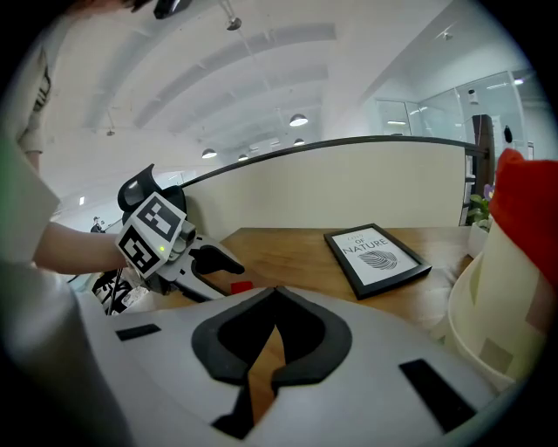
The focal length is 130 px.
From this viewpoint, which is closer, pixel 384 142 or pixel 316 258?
pixel 316 258

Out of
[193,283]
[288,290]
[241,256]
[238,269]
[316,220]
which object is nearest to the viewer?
[288,290]

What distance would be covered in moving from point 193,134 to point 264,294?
5.821 m

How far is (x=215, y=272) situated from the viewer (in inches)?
12.27

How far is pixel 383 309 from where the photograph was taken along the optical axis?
134 mm

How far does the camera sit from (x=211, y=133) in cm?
415.0

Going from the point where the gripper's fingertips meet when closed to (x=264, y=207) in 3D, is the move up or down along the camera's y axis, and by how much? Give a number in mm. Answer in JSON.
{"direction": "up", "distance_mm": 110}

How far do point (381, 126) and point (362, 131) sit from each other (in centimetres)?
46.8

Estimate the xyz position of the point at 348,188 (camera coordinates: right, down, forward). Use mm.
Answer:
(271, -126, 460)

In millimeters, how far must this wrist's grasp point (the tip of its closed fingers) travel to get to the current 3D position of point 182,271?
135

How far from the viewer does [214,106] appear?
293.6cm

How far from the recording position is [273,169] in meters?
0.480

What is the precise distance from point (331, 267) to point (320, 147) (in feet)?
1.359

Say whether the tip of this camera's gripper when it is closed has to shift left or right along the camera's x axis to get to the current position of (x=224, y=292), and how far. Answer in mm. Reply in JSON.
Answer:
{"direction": "left", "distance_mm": 72}

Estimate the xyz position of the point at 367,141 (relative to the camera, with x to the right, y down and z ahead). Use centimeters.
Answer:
(33.8, -29.7, 39.2)

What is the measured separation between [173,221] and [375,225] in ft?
1.464

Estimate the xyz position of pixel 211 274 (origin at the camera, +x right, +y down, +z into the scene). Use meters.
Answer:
(-0.170, 0.138, 0.307)

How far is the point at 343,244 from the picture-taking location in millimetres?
284

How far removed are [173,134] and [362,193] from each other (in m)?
5.792

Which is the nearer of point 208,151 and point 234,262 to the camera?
point 234,262

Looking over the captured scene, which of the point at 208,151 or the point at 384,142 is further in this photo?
the point at 208,151

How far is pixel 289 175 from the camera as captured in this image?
0.477m

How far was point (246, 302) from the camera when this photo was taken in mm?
78

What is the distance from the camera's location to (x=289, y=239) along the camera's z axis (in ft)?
1.292

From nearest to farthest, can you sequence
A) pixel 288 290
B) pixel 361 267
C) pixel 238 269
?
1. pixel 288 290
2. pixel 361 267
3. pixel 238 269

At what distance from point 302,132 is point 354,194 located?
576.3cm

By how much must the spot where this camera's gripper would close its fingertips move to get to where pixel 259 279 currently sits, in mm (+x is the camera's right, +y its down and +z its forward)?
(-30, 69, 153)
